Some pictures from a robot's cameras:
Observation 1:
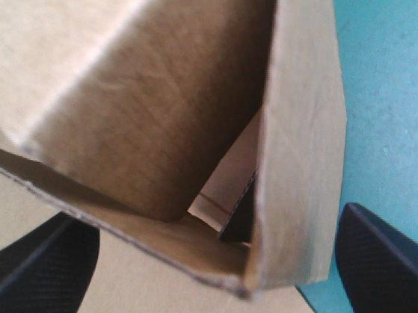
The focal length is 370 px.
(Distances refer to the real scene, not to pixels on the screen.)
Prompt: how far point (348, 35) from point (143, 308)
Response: About 241 mm

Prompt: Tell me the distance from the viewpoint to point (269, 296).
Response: About 243 mm

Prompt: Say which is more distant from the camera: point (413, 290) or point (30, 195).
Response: Point (30, 195)

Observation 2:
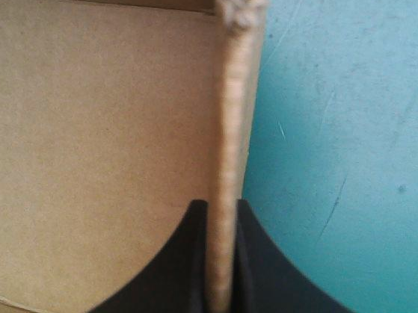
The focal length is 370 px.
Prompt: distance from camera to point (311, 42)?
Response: About 211 mm

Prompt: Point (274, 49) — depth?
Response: About 215 mm

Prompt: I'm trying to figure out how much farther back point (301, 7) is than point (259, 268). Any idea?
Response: About 126 mm

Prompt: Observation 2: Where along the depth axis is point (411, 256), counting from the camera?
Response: About 224 mm

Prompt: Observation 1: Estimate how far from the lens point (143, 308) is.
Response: About 277 mm

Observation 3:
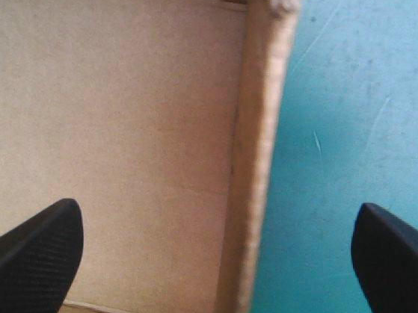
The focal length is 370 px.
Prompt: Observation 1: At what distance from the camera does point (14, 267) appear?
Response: About 81 mm

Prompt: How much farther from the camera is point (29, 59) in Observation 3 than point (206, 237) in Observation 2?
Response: 88 mm

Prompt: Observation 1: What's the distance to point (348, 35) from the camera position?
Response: About 250 mm

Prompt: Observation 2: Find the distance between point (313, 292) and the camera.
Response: About 74 mm

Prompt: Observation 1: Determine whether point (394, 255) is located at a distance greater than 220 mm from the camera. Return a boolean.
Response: False

